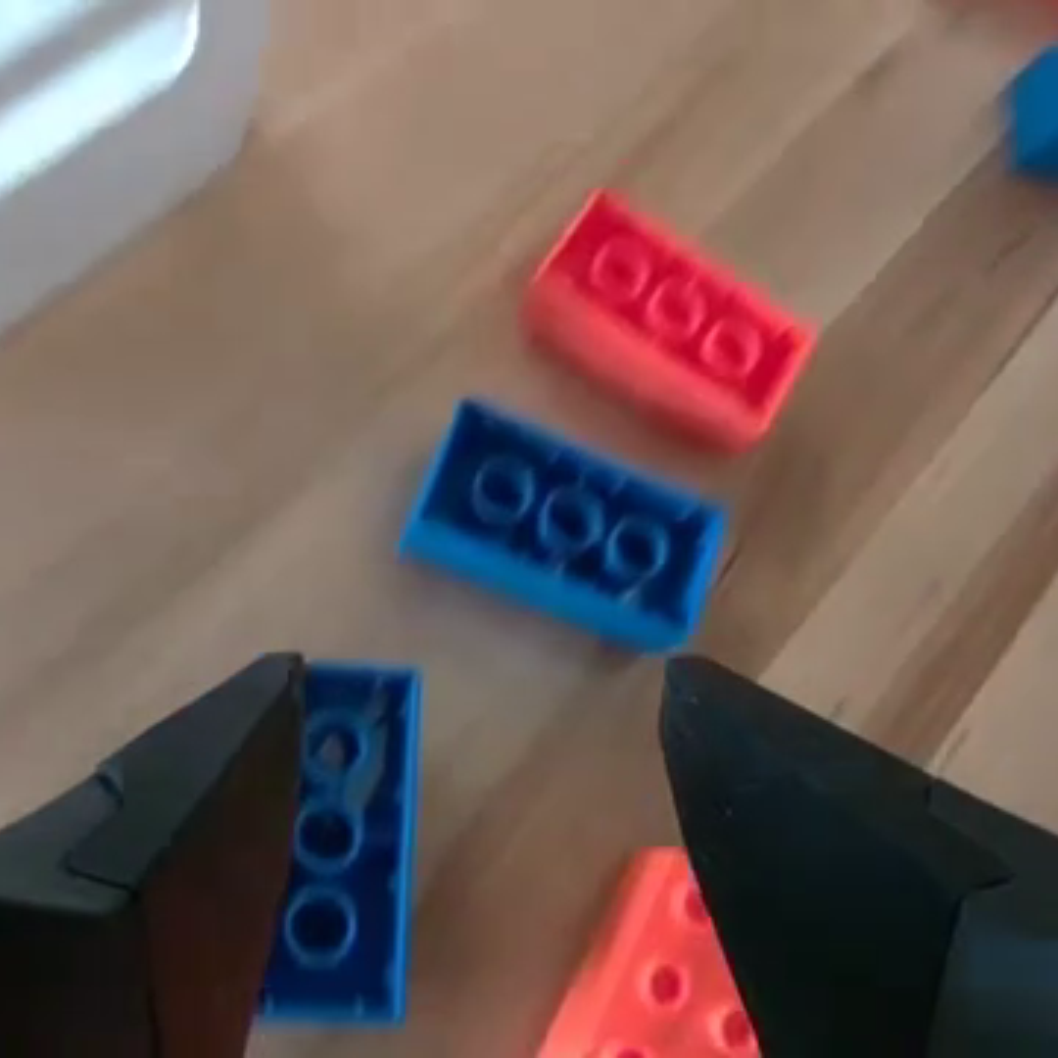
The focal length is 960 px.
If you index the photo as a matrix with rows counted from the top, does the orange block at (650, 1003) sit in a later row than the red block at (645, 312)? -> yes
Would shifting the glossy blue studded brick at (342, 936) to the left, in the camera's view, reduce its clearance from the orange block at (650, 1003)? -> no
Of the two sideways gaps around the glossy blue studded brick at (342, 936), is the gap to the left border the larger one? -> no
